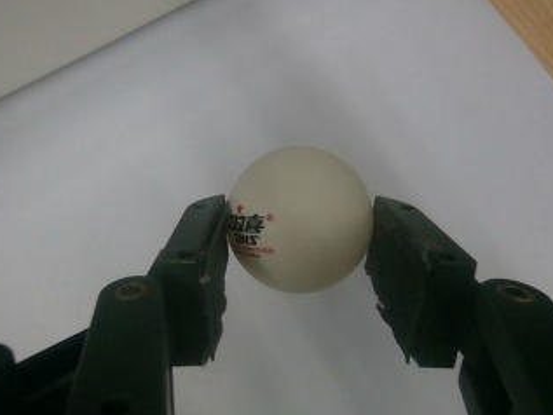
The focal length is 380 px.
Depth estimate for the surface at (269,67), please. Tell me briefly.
It's about 9.4 in away.

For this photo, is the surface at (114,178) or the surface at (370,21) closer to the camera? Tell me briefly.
Looks like the surface at (114,178).

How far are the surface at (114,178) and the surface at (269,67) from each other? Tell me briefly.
The distance is about 4.6 in.

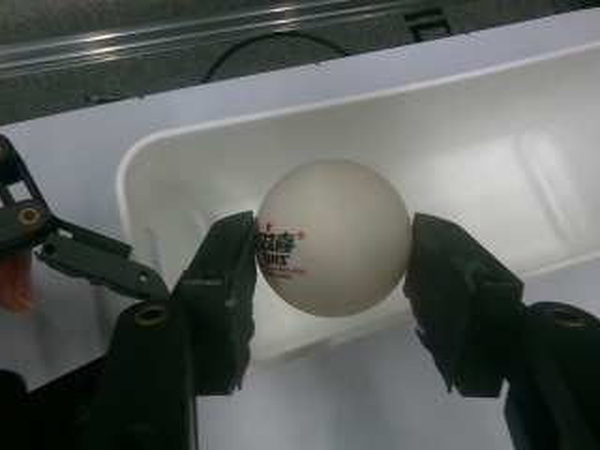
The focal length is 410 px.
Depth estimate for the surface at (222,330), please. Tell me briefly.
It's about 2.9 in away.

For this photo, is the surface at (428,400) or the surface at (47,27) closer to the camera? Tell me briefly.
Looks like the surface at (428,400).

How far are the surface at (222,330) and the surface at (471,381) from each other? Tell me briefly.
The distance is about 1.8 in.

